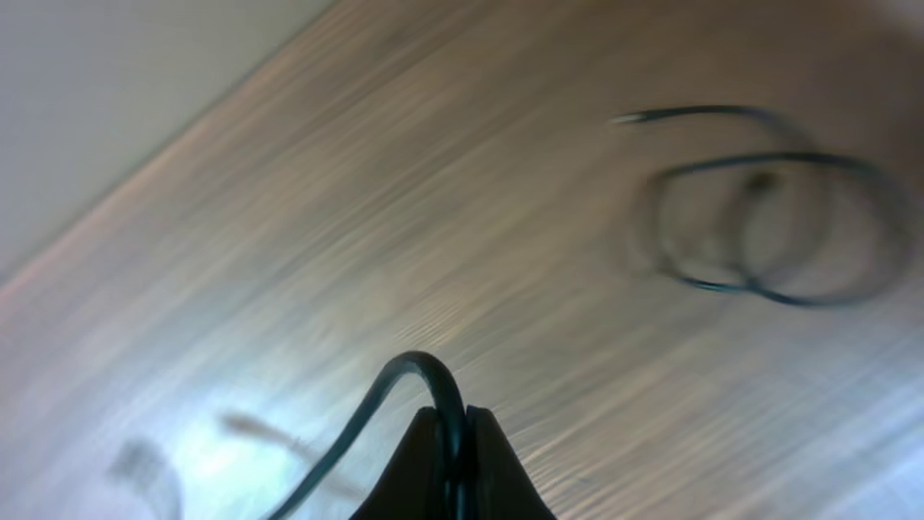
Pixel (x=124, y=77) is 3.6 inches above the table.
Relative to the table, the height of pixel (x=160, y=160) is 0.0 inches.
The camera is 16.6 inches above the table.
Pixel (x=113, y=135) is 2.0 inches above the table.
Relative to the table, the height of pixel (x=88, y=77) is 4.4 inches.
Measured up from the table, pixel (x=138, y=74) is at 3.3 inches.
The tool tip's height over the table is 12.7 inches.
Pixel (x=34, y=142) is 3.9 inches above the table.
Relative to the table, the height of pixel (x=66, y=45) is 5.7 inches.
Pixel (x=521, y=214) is 0.0 inches above the table.
